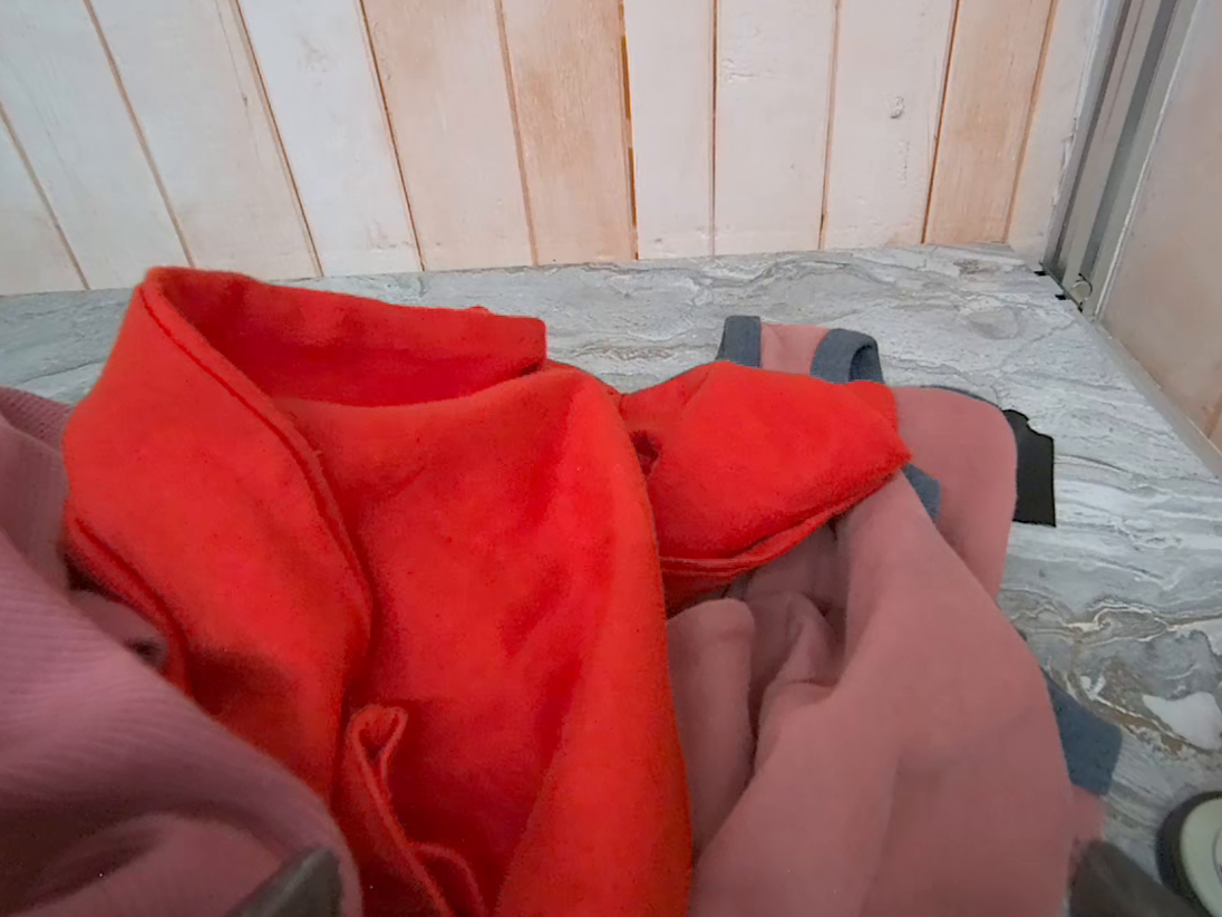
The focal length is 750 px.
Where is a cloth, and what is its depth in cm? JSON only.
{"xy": [408, 531], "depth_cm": 15.6}
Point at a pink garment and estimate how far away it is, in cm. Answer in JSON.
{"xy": [869, 735], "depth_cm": 14.3}
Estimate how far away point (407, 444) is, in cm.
16.2
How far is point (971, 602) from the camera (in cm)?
17.3
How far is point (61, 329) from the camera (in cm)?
40.7
